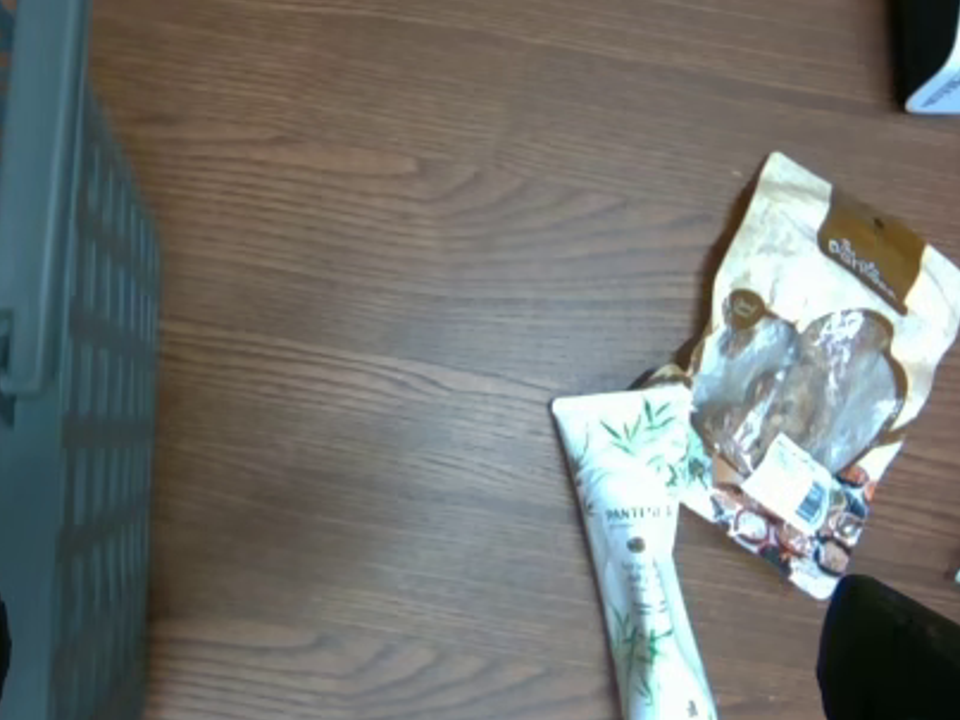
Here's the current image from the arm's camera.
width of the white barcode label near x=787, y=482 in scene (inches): 2
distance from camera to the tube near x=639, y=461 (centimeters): 43
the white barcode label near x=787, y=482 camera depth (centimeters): 44
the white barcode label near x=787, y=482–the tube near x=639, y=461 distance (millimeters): 87
